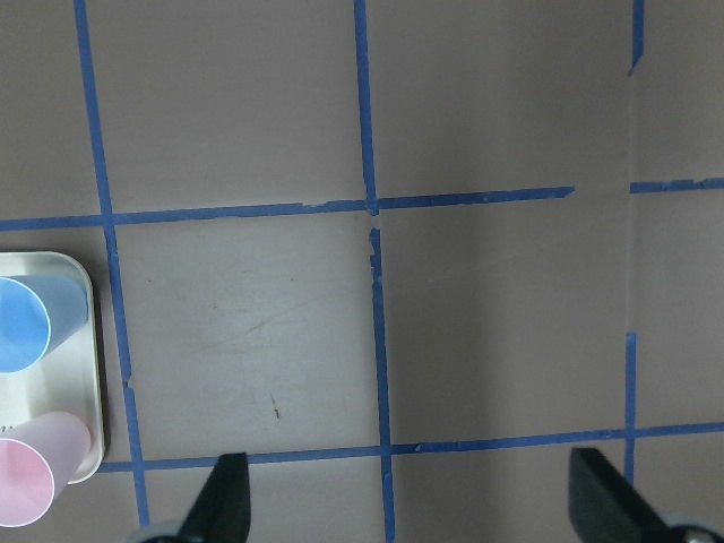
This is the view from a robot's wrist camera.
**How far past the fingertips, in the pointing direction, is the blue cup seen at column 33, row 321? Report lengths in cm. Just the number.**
31.0

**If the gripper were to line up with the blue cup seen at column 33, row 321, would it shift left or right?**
left

